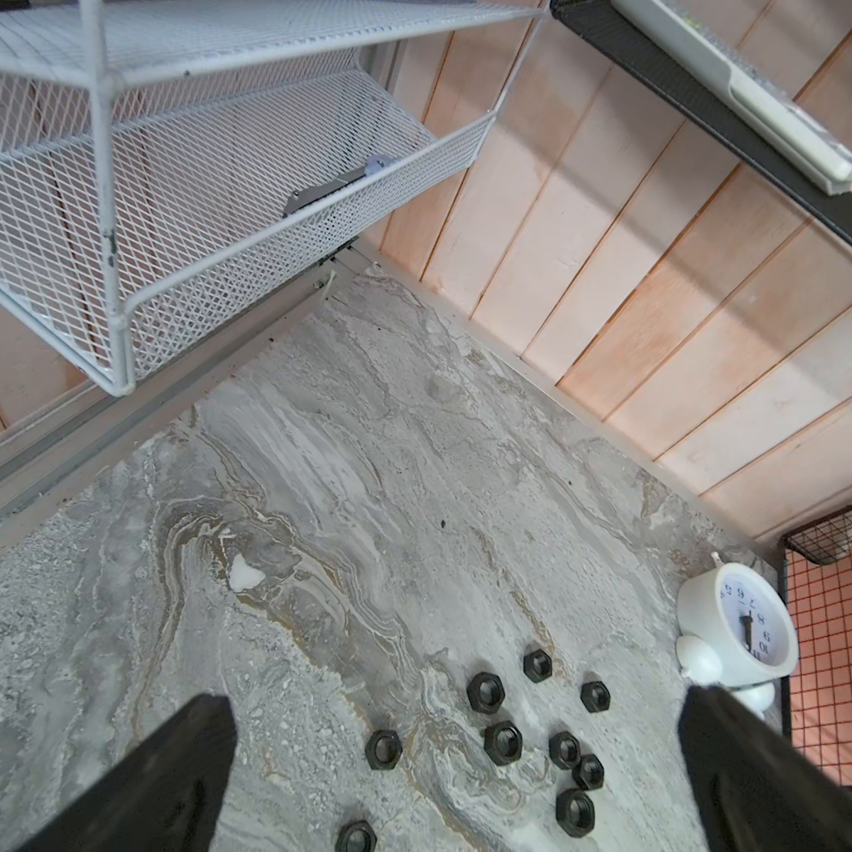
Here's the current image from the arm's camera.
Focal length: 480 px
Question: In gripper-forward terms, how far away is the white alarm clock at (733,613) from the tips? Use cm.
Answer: 22.7

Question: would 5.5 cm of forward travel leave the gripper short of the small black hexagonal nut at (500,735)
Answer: yes

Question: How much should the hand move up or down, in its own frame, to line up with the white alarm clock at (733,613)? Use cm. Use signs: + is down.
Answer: 21.3

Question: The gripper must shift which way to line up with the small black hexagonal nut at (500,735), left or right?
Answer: right

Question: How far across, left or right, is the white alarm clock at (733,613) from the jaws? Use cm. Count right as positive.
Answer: 22.8

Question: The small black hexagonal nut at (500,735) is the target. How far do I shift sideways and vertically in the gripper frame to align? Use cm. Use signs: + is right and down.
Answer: [2.7, 19.9]

